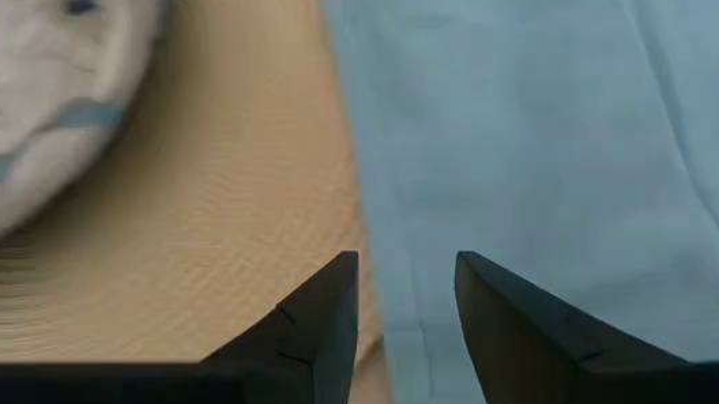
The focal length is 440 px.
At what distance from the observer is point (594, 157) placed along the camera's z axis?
0.151 m

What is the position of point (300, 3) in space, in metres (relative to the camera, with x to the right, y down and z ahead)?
(-0.026, -0.089, 0.194)

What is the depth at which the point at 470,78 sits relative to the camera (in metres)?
0.168

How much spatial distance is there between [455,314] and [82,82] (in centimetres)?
18.4

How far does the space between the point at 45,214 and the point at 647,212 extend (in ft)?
0.756

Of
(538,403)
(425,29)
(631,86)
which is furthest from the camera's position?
(425,29)

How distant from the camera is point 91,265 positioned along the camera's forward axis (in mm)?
173

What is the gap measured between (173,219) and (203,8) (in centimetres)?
10.3

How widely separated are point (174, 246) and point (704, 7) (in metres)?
0.219

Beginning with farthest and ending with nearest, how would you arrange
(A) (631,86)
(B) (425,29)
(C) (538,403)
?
1. (B) (425,29)
2. (A) (631,86)
3. (C) (538,403)

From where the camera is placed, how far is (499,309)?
0.079 metres

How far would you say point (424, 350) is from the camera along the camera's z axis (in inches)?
5.57

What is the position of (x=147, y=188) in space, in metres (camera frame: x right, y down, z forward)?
(-0.086, -0.006, 0.179)

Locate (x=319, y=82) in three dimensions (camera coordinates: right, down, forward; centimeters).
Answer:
(-1.6, -4.9, 17.9)

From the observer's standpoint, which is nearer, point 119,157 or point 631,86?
point 631,86

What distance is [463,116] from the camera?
0.164 meters

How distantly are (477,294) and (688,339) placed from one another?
8.8 cm

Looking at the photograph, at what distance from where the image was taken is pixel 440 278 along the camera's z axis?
0.482 feet

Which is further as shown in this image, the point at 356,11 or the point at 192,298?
the point at 356,11

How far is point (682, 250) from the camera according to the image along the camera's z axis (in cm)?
13.7

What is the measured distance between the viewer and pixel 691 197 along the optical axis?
0.142 metres

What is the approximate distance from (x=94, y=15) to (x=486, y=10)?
179mm

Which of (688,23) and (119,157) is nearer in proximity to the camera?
(688,23)
